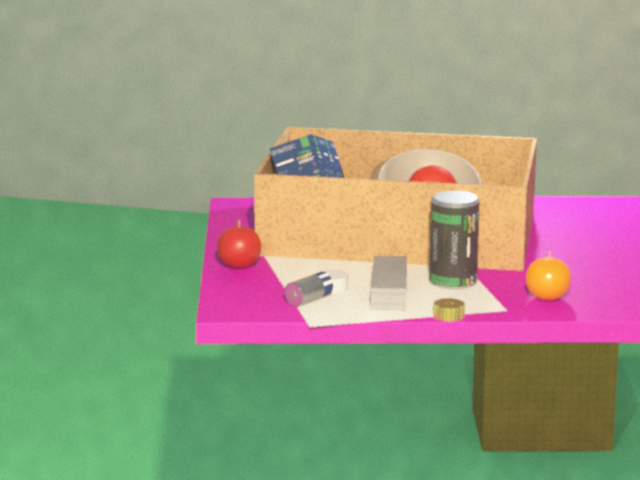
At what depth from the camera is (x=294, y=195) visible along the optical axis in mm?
2749

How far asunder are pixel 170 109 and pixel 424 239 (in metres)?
3.07

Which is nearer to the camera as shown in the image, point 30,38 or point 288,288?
point 288,288

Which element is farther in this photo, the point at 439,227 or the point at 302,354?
the point at 302,354

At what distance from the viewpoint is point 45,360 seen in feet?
15.40

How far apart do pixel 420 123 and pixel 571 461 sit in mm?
1621

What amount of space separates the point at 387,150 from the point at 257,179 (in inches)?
11.70

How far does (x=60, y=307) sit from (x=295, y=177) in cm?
239.9

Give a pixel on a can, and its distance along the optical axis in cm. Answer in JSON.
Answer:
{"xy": [454, 239], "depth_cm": 262.8}

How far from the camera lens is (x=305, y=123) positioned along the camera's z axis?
221.94 inches

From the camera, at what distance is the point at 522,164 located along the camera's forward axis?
294.6 centimetres

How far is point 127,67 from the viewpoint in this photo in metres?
5.72

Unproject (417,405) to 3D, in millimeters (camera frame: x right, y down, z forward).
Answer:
(221, 375, 4444)

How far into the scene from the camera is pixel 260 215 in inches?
108.92

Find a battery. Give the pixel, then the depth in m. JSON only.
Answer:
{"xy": [308, 288], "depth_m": 2.583}

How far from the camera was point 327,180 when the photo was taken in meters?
2.73

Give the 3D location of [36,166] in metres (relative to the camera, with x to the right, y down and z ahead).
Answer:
(-0.853, -0.221, 5.897)

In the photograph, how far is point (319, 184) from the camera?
2.74 m

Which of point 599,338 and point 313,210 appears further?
point 313,210
